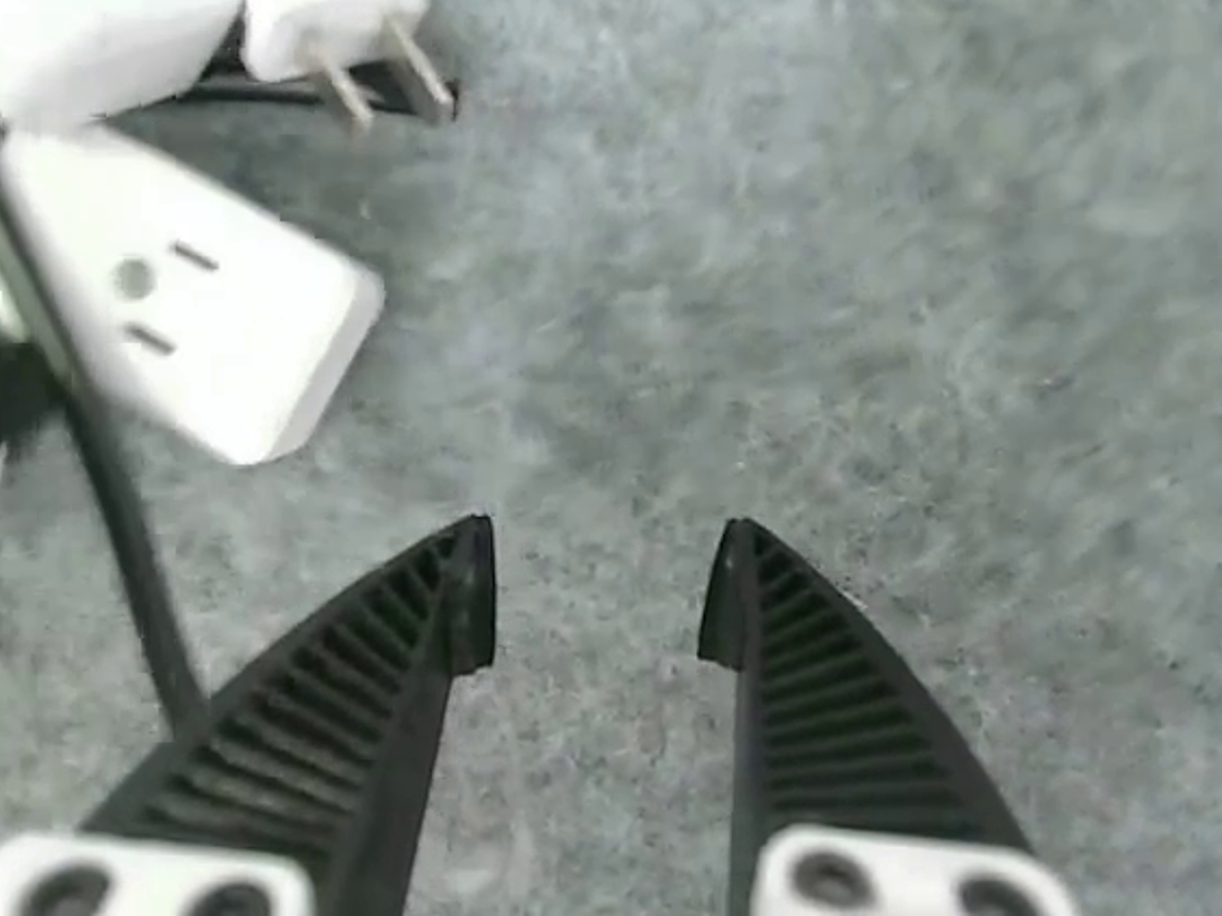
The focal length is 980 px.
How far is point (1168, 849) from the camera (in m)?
0.163
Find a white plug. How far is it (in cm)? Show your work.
Location: (218, 320)
Opposite edges: (13, 203), (336, 387)
Apparent span = √((336 − 13)² + (387 − 203)²) = 372 px
Real span ≈ 4.6 cm
Depth = focal length × real span / apparent span = 980 × 4.6 / 372 = 12.1 cm
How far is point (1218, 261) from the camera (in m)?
0.152
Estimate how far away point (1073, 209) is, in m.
0.150
